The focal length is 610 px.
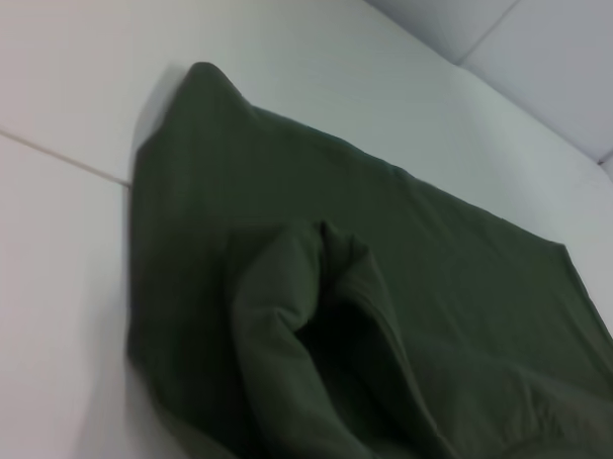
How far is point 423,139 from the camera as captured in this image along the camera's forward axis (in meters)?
0.66

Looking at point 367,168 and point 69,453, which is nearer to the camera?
point 69,453

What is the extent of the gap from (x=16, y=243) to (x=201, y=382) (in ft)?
0.33

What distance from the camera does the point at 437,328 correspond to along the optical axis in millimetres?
430

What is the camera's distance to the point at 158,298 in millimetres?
289

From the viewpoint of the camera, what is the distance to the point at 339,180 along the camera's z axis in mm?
473

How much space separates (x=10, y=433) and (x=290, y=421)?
0.346ft

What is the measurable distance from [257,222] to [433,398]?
149 millimetres

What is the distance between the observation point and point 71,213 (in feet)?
0.95

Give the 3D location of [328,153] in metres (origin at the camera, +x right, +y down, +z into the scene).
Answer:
(0.017, -0.061, 0.487)

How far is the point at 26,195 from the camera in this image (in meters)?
0.28

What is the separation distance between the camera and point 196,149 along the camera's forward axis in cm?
38.0

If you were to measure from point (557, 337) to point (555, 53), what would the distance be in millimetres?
596

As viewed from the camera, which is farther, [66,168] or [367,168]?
[367,168]

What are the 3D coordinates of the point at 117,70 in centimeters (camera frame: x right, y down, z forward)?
(-11.8, -10.0, 38.8)

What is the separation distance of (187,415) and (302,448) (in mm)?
50

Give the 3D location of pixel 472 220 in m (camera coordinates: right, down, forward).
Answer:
(0.159, -0.008, 0.593)

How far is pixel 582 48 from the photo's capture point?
3.201 feet

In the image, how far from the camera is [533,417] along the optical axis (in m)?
0.43

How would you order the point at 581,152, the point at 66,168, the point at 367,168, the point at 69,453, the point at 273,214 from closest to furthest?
the point at 69,453, the point at 66,168, the point at 273,214, the point at 367,168, the point at 581,152

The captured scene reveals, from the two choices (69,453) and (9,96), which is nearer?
(69,453)

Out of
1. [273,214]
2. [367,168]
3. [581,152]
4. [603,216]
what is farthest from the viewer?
[581,152]

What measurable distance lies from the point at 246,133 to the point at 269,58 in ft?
0.46
